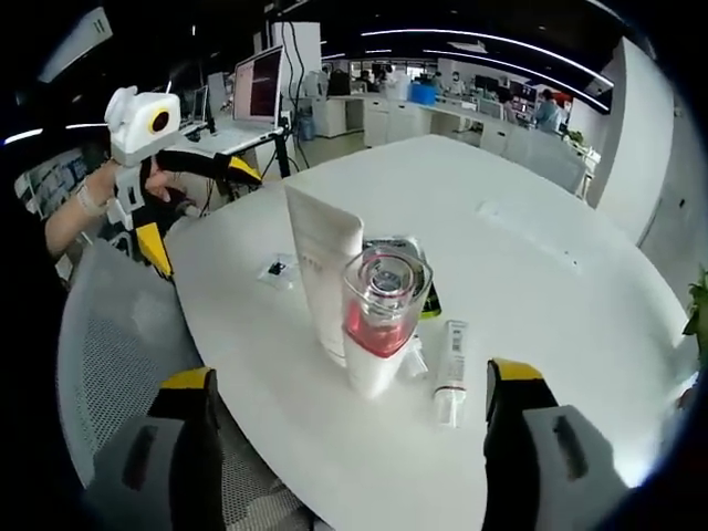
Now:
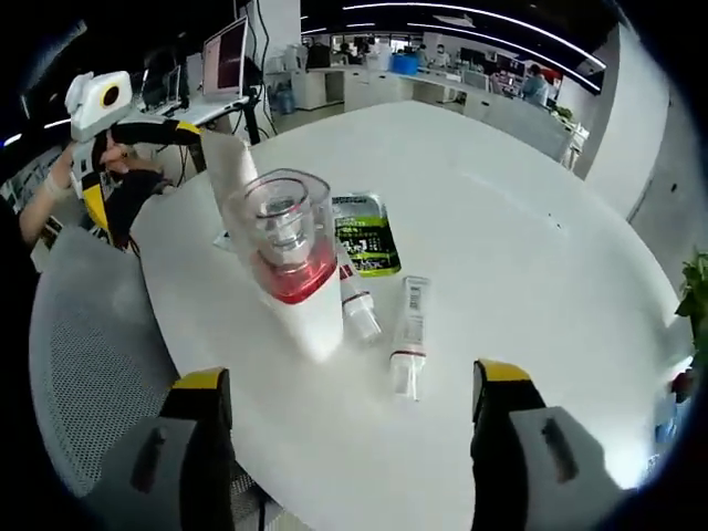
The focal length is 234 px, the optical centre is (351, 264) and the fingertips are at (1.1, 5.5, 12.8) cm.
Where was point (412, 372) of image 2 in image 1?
[454, 405]
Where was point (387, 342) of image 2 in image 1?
[432, 378]
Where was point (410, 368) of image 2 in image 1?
[452, 401]
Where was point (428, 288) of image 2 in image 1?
[467, 330]
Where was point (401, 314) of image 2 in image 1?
[444, 354]
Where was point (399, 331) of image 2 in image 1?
[443, 369]
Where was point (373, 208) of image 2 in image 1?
[412, 252]
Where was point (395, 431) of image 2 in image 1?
[437, 455]
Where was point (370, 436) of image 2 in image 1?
[415, 460]
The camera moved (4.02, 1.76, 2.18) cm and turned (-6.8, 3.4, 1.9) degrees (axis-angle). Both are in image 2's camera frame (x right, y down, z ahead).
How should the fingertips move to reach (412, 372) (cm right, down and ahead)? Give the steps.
Match in image 1: (454, 405)
Lens distortion: too large to triangulate
Depth by eye ≈ 16.8 cm
Right of the camera ≈ 4.9 cm
Down from the camera ≈ 8.7 cm
From the fingertips = (right, down, depth) - fingertips = (4.9, 8.7, 16.8) - (1.1, 5.5, 12.8) = (3.8, 3.2, 4.0) cm
Would the fingertips close on that exact spot? no
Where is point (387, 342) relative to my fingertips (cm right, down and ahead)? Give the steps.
Match in image 1: (432, 378)
Lens distortion: too large to triangulate
Depth by eye ≈ 21.1 cm
Right of the camera ≈ 3.4 cm
Down from the camera ≈ 7.4 cm
From the fingertips = (right, down, depth) - fingertips = (3.4, 7.4, 21.1) - (1.1, 5.5, 12.8) = (2.3, 1.9, 8.3) cm
Would the fingertips close on that exact spot? no
